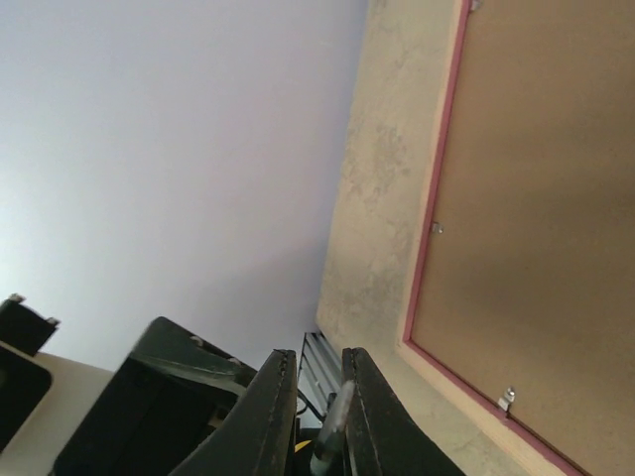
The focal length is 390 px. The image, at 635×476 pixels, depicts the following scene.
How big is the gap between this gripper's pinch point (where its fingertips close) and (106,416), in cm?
11.5

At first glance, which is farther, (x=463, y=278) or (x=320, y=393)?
(x=320, y=393)

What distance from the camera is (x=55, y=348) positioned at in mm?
663

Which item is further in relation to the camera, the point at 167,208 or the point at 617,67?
the point at 167,208

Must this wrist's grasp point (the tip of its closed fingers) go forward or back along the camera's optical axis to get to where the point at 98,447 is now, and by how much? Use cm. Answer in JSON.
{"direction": "forward", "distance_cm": 6.0}

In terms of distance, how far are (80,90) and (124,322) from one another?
0.398m

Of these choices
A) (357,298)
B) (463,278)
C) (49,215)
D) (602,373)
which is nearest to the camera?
(602,373)

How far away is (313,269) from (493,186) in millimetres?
501

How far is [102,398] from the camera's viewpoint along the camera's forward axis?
0.159 meters

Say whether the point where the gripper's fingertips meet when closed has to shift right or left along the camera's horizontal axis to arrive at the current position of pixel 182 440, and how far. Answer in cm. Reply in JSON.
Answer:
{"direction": "left", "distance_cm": 6.1}

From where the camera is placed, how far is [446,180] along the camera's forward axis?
0.345m

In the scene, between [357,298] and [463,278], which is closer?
[463,278]

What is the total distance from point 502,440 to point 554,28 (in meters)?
0.262

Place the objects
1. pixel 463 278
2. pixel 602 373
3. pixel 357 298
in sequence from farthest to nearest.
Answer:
pixel 357 298 > pixel 463 278 > pixel 602 373

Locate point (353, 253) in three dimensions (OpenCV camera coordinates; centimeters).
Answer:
(5.4, 2.6, 58.1)

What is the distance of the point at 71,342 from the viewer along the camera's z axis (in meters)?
0.669

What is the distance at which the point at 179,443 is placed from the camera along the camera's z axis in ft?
0.558

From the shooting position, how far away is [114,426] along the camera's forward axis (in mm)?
159

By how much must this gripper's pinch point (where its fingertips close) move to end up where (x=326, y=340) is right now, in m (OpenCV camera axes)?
(0.015, 0.148, 0.579)

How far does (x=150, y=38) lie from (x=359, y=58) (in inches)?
14.63

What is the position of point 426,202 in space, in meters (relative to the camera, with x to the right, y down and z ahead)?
(0.100, -0.031, 0.360)

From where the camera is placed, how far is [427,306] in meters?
0.351

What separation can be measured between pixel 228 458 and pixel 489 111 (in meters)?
0.314

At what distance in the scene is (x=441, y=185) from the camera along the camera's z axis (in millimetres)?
353

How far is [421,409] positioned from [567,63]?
29.3 cm

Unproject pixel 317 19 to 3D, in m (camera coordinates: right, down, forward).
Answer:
(0.000, -0.398, 0.709)

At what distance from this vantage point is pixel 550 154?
237 mm
